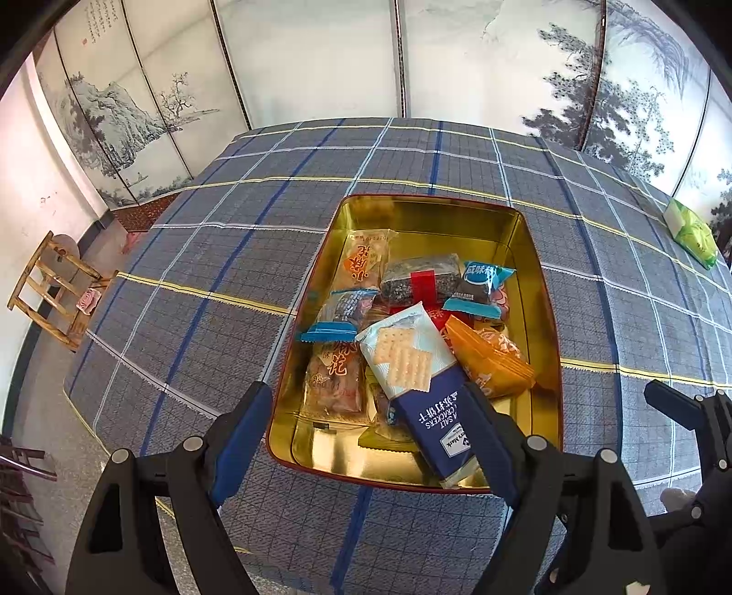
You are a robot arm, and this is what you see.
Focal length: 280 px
The additional distance from the camera to pixel [313, 202], beyond pixel [553, 376], is 18.8 centimeters.
The additional distance from the camera to pixel [566, 136], beyond pixel [280, 342], is 25.1 centimeters.
Judging by eye, pixel [310, 535] is 14.7 centimeters from the camera.
Pixel [482, 371] has a depth from the camera of 16.2 centimeters.
